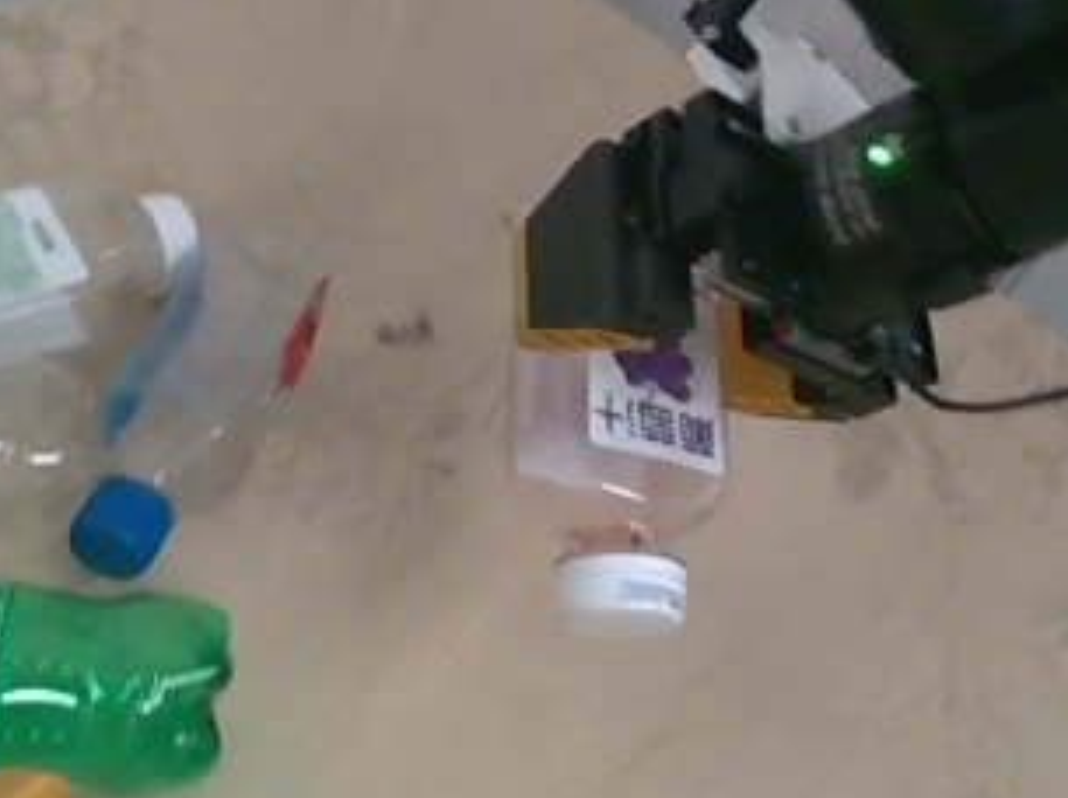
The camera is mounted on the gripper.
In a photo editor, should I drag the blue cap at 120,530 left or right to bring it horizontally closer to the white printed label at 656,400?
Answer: right
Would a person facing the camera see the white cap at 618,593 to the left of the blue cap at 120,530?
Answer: yes
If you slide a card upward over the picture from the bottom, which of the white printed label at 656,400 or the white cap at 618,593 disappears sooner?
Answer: the white cap
